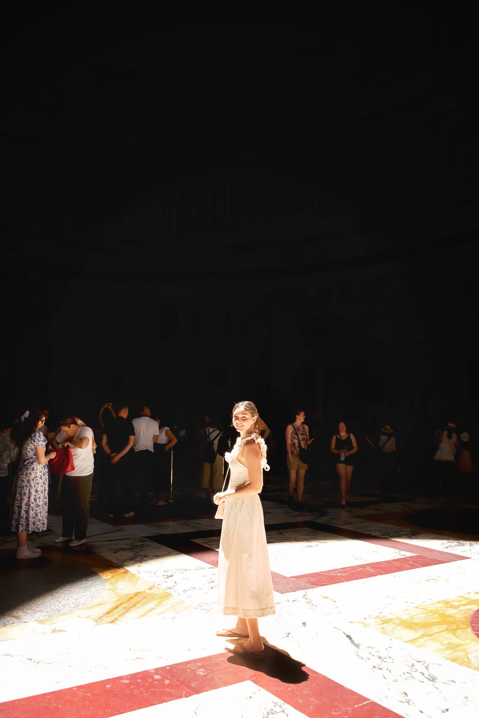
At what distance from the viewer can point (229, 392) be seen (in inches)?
789

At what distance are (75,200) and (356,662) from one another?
19737 millimetres

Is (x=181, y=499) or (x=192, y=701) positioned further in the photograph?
(x=181, y=499)

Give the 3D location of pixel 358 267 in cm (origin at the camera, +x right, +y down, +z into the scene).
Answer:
(384, -296, 1844)

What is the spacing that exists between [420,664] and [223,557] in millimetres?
1551

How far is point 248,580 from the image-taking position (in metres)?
4.11

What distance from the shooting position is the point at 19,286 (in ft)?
64.0

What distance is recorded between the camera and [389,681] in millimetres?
3729

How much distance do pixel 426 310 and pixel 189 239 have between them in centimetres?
861

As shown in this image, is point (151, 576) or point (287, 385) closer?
point (151, 576)

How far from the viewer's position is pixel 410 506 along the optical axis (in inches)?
441

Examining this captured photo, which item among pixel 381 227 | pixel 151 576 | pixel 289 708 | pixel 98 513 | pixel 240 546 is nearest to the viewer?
pixel 289 708

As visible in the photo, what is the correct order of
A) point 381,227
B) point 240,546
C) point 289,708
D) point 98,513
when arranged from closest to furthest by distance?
point 289,708, point 240,546, point 98,513, point 381,227

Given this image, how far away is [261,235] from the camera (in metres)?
20.2

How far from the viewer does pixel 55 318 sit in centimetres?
1980

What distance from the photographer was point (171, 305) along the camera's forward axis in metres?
21.1

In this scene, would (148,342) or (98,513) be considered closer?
(98,513)

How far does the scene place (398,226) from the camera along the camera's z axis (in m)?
17.3

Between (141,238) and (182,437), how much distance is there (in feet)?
24.3

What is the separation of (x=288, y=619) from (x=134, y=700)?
5.80 feet

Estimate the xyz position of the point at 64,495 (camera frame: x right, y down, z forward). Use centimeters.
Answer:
(-227, 178, 743)

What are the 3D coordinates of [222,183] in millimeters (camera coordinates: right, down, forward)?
(-630, -6424, 20984)

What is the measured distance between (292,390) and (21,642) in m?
15.7
